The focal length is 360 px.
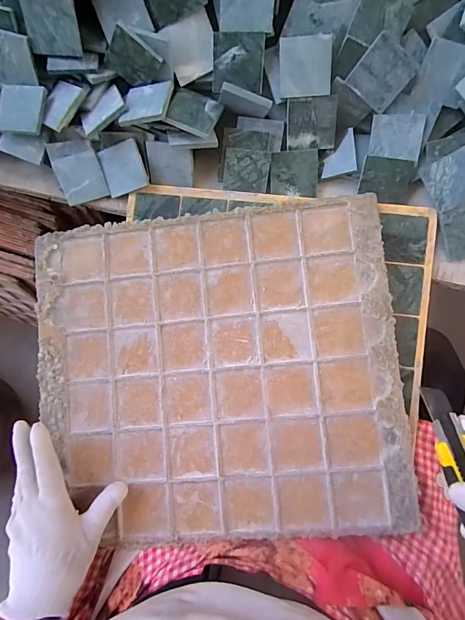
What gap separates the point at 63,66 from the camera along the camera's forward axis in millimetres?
350

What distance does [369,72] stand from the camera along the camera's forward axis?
0.34 m

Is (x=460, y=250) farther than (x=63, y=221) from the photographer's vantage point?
No

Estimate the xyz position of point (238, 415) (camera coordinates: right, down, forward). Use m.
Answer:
(0.006, 0.105, 0.361)

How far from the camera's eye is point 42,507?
318 millimetres

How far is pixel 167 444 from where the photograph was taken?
1.193 feet

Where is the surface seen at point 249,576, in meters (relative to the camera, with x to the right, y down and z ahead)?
(0.014, 0.228, 0.312)

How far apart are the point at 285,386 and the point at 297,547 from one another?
14.4cm

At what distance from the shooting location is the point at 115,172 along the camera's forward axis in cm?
39.1

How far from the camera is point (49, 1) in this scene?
320 mm

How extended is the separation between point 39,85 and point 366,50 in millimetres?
317

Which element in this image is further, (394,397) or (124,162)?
(124,162)

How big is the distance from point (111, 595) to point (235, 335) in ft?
0.87

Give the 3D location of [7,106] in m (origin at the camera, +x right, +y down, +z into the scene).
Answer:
(-0.225, -0.203, 0.363)

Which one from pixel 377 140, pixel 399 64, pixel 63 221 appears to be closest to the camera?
pixel 399 64

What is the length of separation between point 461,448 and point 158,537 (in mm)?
282

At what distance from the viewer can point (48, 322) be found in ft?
1.24

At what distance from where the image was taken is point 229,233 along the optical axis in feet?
1.25

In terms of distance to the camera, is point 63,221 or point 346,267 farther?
point 63,221

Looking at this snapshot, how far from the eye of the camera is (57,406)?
0.37 m

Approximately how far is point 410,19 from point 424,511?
46.7 cm

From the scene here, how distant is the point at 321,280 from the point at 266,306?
0.201 feet

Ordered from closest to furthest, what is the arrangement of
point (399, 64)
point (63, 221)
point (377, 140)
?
point (399, 64)
point (377, 140)
point (63, 221)
